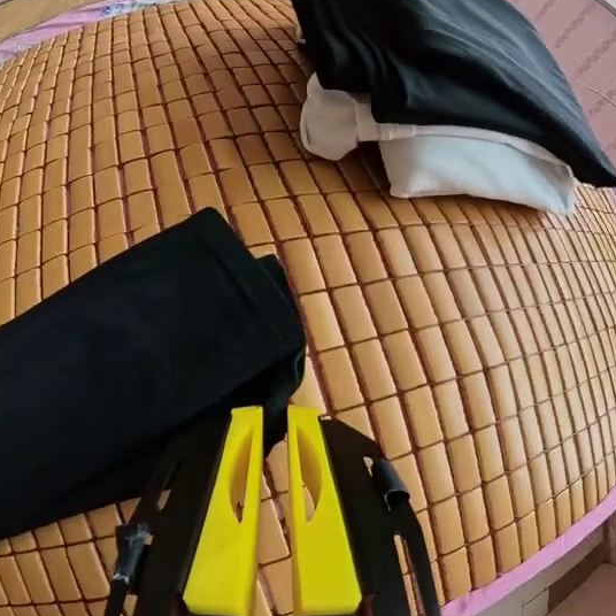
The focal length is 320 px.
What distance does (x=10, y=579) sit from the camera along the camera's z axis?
105 mm

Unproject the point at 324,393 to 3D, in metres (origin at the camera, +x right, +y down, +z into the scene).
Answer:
(0.011, 0.053, 0.199)

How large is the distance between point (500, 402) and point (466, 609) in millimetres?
169

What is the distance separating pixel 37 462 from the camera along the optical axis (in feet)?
0.459

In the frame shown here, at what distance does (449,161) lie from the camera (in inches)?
9.26

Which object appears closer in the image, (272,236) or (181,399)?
(181,399)

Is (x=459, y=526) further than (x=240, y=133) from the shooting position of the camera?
No

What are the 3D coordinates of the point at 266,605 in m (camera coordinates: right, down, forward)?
(-0.022, 0.177, 0.139)

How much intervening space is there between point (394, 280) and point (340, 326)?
0.184 ft

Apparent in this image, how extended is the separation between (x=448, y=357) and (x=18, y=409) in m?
0.296

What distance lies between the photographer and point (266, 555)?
0.154 metres

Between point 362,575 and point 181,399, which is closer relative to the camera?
point 362,575

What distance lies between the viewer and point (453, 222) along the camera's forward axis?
0.272 meters

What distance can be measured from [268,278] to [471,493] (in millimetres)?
205

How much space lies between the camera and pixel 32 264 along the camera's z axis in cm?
19.9

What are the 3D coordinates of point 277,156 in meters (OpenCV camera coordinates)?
(-0.022, -0.128, 0.267)

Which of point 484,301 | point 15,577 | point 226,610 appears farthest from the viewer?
point 484,301

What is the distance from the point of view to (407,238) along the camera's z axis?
0.256 meters

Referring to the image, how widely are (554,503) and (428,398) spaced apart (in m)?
0.166

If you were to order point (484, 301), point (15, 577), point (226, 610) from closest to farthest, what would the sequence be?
point (226, 610) < point (15, 577) < point (484, 301)

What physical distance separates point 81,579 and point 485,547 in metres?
0.292

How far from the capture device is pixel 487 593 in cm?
16.9

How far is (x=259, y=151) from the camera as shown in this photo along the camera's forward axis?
0.267 metres
